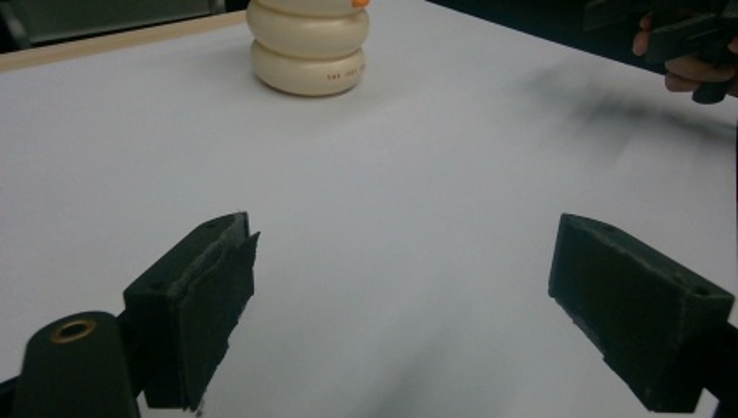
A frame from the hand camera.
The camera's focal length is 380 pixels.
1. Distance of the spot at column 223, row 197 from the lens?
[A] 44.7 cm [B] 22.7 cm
B
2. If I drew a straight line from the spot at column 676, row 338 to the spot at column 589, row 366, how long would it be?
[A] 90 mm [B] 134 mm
B
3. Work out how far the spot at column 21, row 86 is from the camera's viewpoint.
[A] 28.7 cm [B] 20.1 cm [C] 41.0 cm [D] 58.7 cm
A
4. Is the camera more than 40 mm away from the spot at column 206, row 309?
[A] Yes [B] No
A
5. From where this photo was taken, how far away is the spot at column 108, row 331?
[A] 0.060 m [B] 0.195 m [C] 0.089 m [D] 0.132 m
A
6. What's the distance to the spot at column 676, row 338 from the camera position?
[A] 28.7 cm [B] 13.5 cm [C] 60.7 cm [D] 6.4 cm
D
